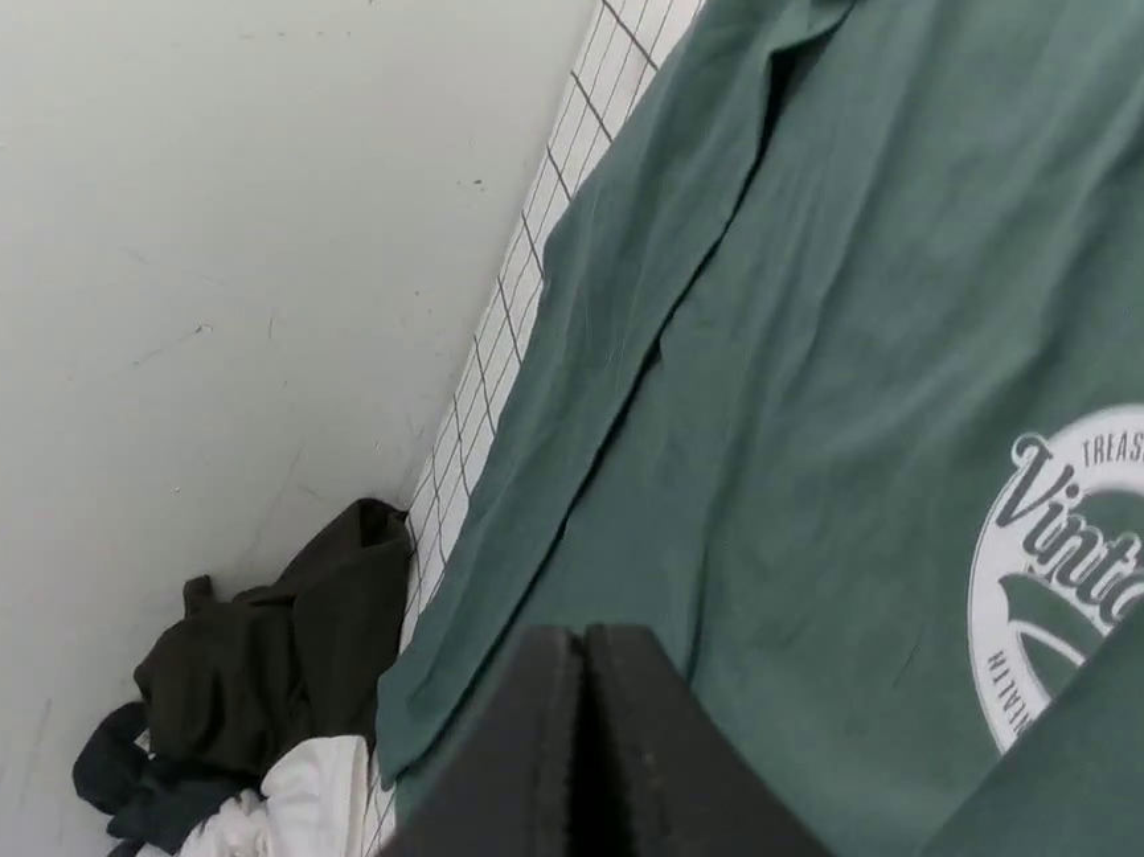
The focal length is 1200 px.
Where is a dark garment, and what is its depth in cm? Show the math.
Position in the image: (258, 673)
Opposite edges: (149, 723), (405, 602)
Apparent span = √((405 − 149)² + (723 − 602)²) = 283 px
Physical span ≈ 20.2 cm
Depth = focal length × physical span / apparent span = 1200 × 20.2 / 283 = 85.7 cm
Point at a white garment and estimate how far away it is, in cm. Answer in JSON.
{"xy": [304, 821], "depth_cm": 82.0}
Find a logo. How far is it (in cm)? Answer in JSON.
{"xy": [1116, 484], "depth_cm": 25.9}
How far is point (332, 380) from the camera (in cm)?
85.2
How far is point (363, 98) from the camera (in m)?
0.752
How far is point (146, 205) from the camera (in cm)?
76.3
